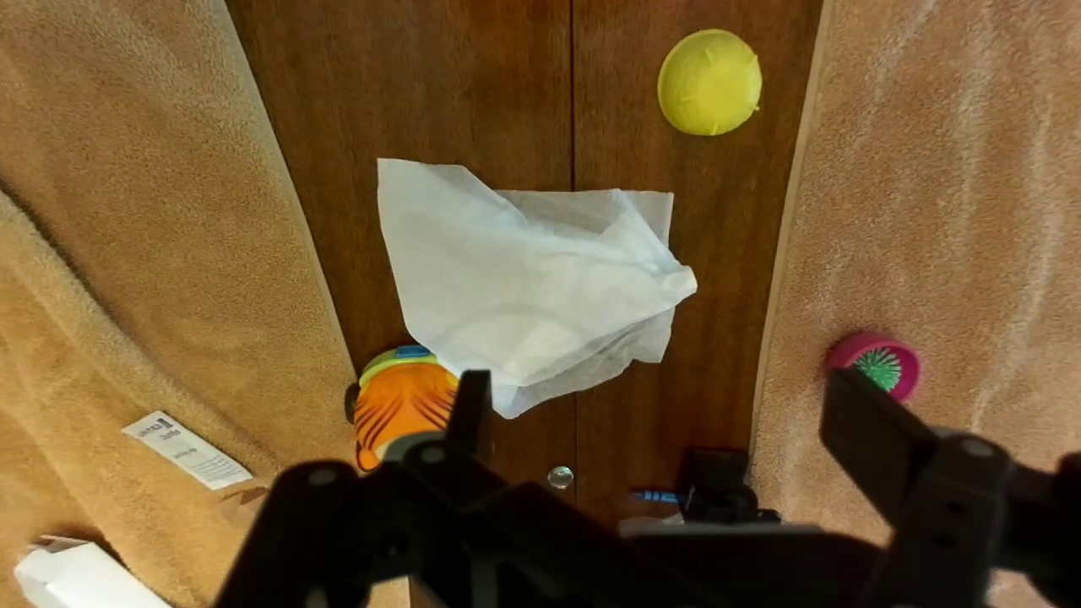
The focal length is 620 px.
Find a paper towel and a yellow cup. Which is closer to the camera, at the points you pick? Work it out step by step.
Paper towel: at (532, 287), depth: about 41.4 cm
Yellow cup: at (712, 83), depth: about 34.1 cm
Compare the depths: 34.1 < 41.4
Answer: yellow cup
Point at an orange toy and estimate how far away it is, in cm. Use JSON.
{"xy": [406, 397], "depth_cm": 40.1}
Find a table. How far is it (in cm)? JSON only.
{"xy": [490, 101], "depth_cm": 37.2}
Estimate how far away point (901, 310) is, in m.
0.444
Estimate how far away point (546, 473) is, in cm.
50.0
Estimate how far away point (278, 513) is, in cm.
9.8
